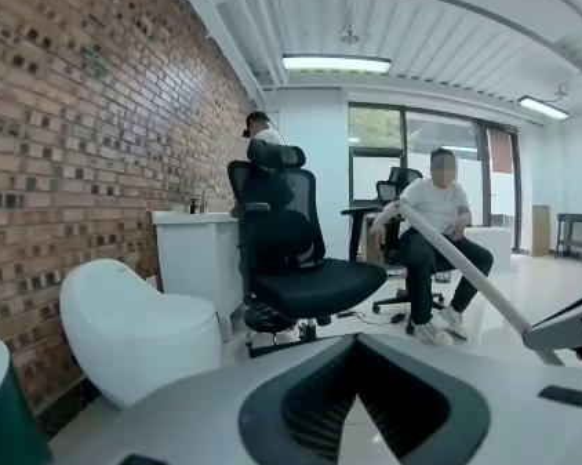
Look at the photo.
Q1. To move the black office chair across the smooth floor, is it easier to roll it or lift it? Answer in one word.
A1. Roll

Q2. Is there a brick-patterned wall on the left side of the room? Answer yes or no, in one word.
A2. Yes

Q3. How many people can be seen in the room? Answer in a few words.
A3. Two people

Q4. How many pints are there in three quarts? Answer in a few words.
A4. Six pints

Q5. Are the camera and the pole @ 469,275 less than 48 centimeters apart? (Y/N)
A5. Y

